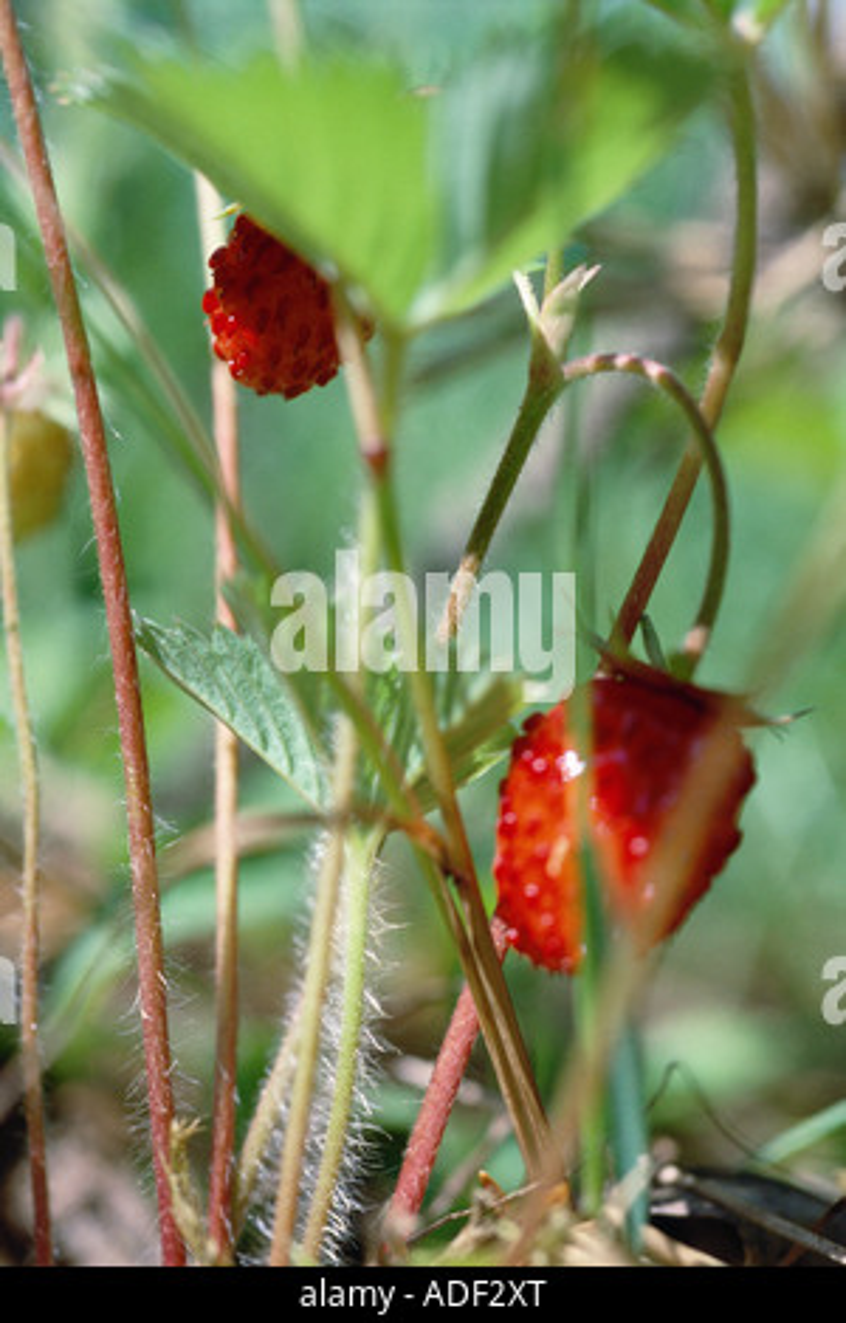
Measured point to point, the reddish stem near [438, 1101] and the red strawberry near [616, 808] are 24 millimeters apart.
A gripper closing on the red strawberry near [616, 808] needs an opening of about 16 millimeters.
